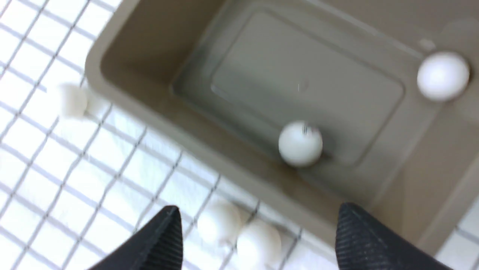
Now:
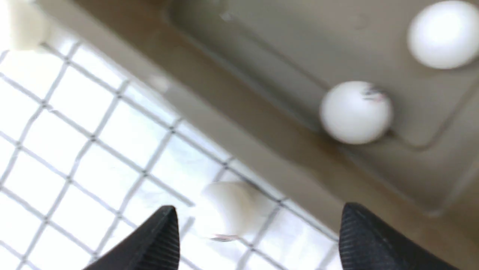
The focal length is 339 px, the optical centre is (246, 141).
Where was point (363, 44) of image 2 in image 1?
[304, 98]
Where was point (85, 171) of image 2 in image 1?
[111, 201]
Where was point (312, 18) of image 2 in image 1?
[269, 83]
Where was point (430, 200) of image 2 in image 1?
[363, 204]
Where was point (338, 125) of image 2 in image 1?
[287, 151]
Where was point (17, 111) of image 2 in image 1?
[62, 160]
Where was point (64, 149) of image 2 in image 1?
[96, 186]
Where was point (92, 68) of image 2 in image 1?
[118, 126]
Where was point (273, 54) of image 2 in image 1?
[244, 108]
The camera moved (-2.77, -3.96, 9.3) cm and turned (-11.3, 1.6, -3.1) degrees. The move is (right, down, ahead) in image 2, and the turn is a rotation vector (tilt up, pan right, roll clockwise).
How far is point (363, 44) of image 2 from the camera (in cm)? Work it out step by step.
In image 1: (304, 98)
Lens distortion: small
Corrected for the turn = (304, 98) rotated by (11.3, -1.6, 3.1) degrees = (301, 31)
Shift in x = 301 - 363 = -62 px
Pixels from centre = 301 - 246 = 55 px
Depth = (focal length * move right - pixels from centre * move ahead) / shift = (339 * (-2.77) - 55 * 9.3) / (-62) = (-939.03 - 511.5) / (-62) = -1450.53 / (-62) = 23.4 cm
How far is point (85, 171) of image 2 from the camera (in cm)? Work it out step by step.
In image 1: (111, 201)
Lens distortion: small
Corrected for the turn = (111, 201) rotated by (11.3, -1.6, 3.1) degrees = (100, 126)
Shift in y = 126 - 171 = -45 px
Pixels from centre = 126 - 141 = -15 px
Depth = (focal length * move down - pixels from centre * move ahead) / shift = (339 * (-3.96) - (-15) * 9.3) / (-45) = (-1342.44 - (-139.5)) / (-45) = -1202.94 / (-45) = 26.7 cm
